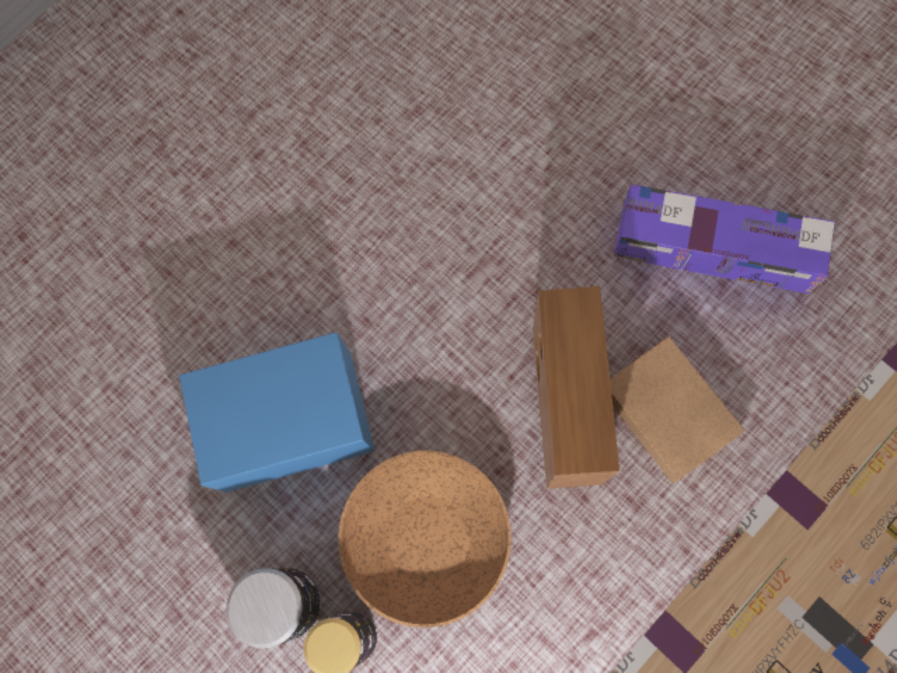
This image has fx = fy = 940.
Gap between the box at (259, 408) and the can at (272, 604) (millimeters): 96 mm
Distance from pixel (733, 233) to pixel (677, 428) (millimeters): 218 mm
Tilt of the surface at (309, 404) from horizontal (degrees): 0 degrees
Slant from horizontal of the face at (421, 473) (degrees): 47 degrees
